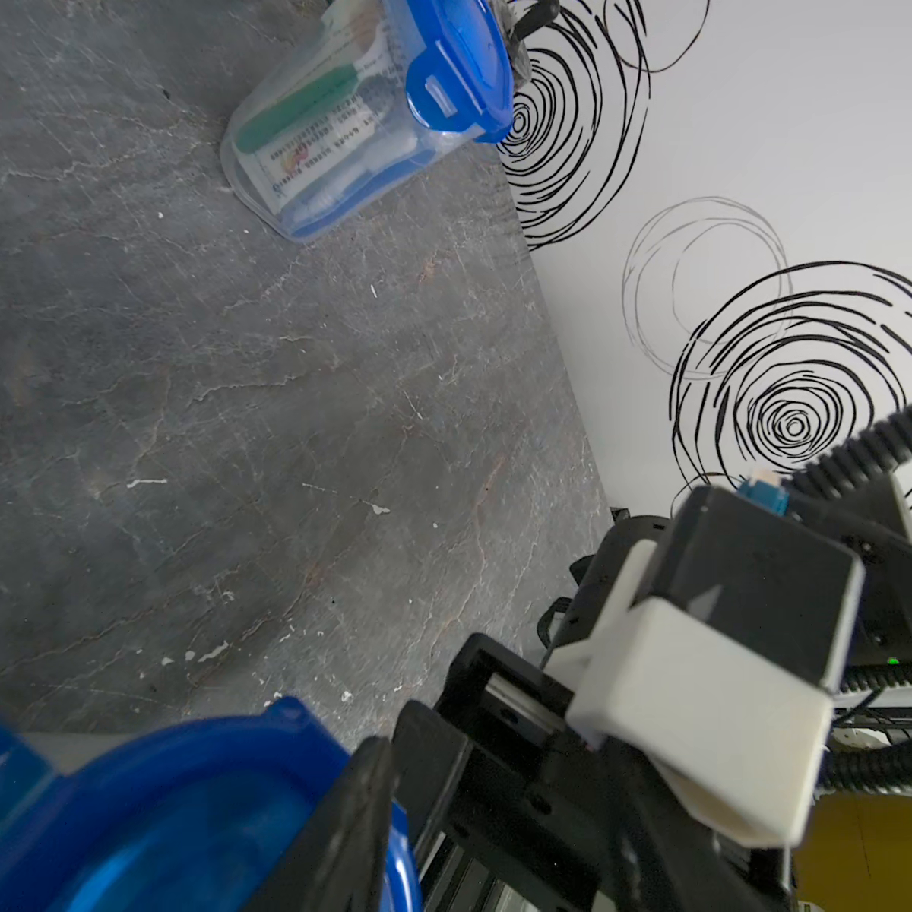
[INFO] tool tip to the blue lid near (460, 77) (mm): 240
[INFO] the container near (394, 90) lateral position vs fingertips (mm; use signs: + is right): -45
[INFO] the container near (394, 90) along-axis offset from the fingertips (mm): 216
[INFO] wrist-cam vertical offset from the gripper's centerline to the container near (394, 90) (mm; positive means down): -125
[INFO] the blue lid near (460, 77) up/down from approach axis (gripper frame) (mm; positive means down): -127
